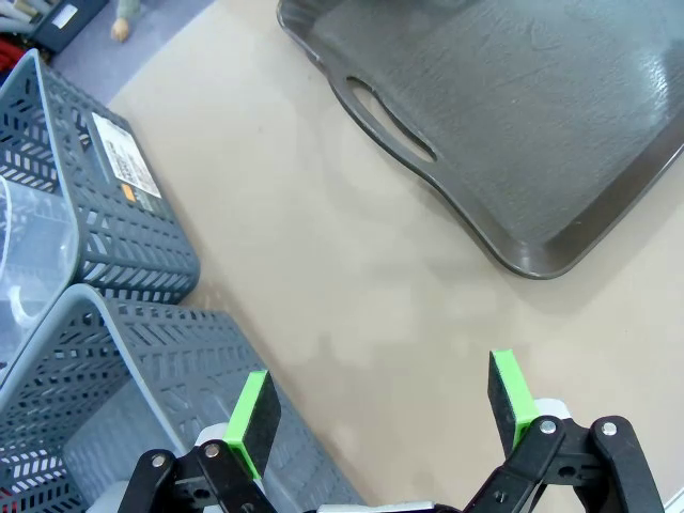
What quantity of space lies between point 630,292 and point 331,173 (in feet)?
0.72

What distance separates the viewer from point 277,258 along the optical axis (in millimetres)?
266

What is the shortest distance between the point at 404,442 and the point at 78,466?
13.07 inches

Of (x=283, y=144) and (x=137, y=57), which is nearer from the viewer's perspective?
(x=283, y=144)

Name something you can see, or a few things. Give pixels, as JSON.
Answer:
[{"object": "grey mesh baskets", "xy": [118, 231]}]

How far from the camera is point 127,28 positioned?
1575 millimetres

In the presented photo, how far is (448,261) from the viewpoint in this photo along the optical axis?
239 mm

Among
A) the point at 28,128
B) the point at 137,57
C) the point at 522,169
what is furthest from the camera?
the point at 137,57

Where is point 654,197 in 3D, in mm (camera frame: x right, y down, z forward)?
(216, -46, 206)

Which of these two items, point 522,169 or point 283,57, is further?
point 283,57

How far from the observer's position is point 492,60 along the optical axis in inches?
9.37

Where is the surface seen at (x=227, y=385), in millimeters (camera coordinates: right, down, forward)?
(-65, 67, 199)

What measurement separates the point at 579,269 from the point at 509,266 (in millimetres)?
62

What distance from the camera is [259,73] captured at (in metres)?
0.28

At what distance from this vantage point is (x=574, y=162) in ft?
0.72

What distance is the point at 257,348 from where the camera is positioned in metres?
0.26

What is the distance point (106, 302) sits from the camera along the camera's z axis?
0.486 feet

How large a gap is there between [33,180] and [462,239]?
0.40 meters
